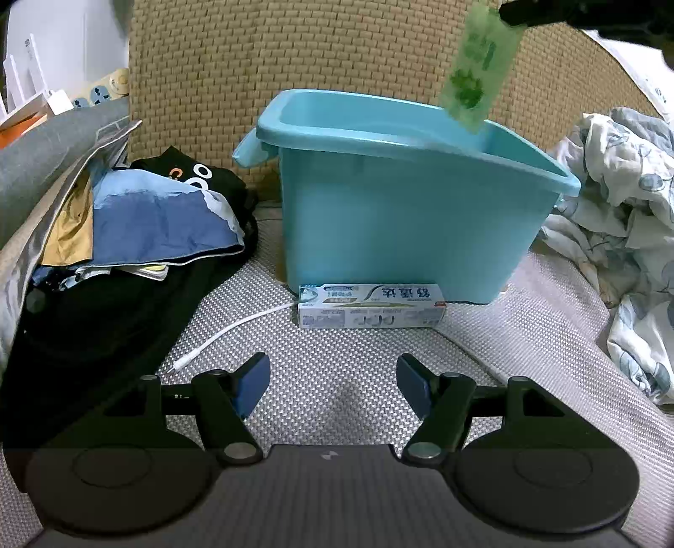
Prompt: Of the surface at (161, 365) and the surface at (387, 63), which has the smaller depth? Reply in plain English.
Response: The surface at (161, 365) is in front.

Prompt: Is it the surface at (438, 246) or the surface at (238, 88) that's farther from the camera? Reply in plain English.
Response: Looks like the surface at (238, 88).

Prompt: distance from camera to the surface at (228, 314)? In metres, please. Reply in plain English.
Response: I'd estimate 0.259 m.

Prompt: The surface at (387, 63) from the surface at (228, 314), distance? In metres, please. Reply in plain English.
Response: Estimated: 0.376 m.

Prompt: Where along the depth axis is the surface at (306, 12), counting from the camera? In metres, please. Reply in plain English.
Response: Depth: 0.301 m.

